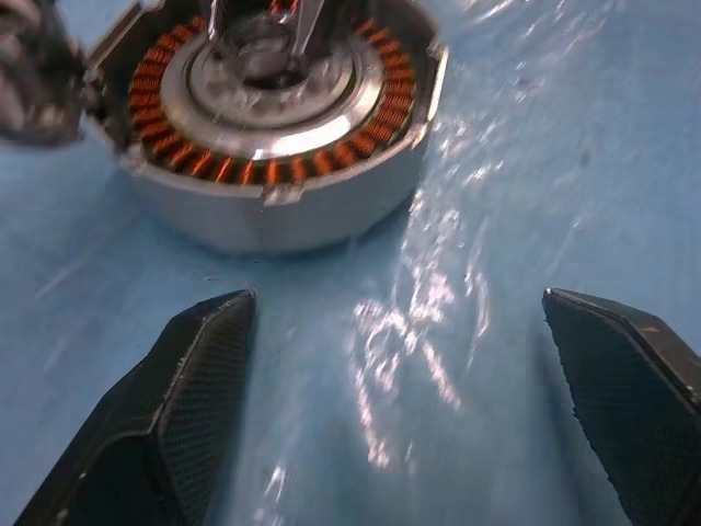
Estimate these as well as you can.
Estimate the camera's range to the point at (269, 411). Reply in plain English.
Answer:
Maybe 10.0 centimeters.
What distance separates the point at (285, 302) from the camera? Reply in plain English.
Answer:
That's 11.3 centimeters.
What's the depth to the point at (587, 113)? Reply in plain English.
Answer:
I'd say 14.9 centimeters.
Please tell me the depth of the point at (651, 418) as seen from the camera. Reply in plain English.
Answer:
Somewhere near 6.6 centimeters.
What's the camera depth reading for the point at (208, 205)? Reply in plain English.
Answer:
The point at (208, 205) sits about 9.4 centimeters away.
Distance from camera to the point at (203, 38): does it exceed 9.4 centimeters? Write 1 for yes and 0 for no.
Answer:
1
